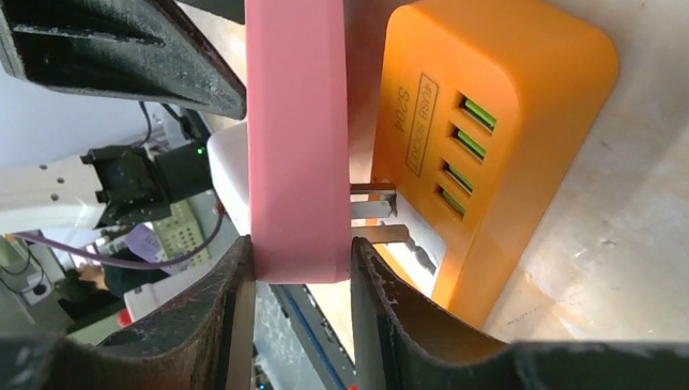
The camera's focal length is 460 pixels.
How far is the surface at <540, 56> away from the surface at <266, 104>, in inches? They're about 2.9 inches apart.
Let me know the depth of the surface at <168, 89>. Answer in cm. That's 16.6 centimeters.
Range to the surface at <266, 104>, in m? Estimated at 0.133 meters.
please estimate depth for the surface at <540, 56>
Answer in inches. Approximately 3.9 inches.
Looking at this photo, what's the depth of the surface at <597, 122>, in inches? It's 4.7 inches away.
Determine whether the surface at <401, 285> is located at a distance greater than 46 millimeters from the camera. yes
